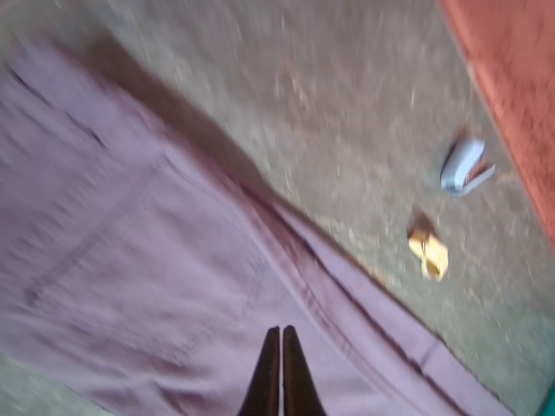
Prompt: the depth at pixel [230, 367]? Tell me briefly.
Response: It's about 23.0 cm away.

Prompt: What is the direct line distance between pixel [270, 250] and pixel [450, 228]? Tell me briefly.
Response: Close to 24.8 cm.

Prompt: How far is pixel [352, 96] from where the picture was taken? Tell me briefly.
Response: Somewhere near 24.5 cm.

Prompt: depth of pixel [270, 250]
Tell me briefly.
Response: Looks like 23.2 cm.

Prompt: Let me know the depth of pixel [450, 228]. Tell me briefly.
Response: Depth: 30.6 cm.

Prompt: How far into the scene is pixel [411, 229], counting from the camera? Tell me briefly.
Response: 28.5 cm from the camera.

Prompt: Let me know the depth of pixel [263, 243]. Tell me briefly.
Response: Estimated at 22.9 cm.

